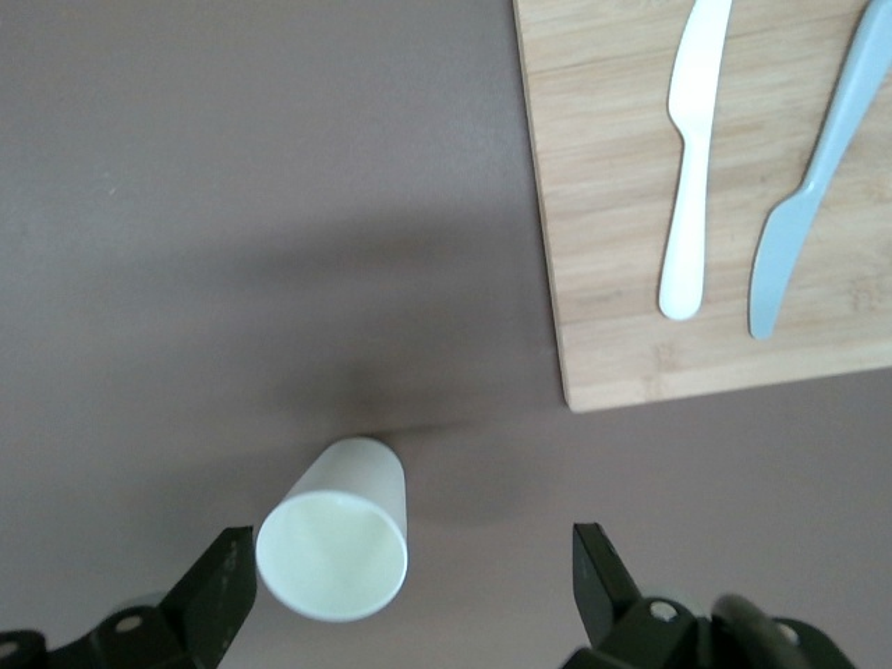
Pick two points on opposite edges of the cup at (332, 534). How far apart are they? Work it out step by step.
Actual span ≈ 9.5 cm
Opposite edges: (332, 445), (332, 620)
Span in pixels = 620 - 445 = 175 px
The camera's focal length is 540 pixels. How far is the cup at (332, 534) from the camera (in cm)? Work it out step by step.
Depth = focal length × actual span / span in pixels = 540 × 9.5 / 175 = 29.3 cm
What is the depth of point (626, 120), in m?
0.27
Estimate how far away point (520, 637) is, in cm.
37.9
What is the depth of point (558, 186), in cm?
28.4
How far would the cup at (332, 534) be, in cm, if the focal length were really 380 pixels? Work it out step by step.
Depth = focal length × actual span / span in pixels = 380 × 9.5 / 175 = 20.6 cm
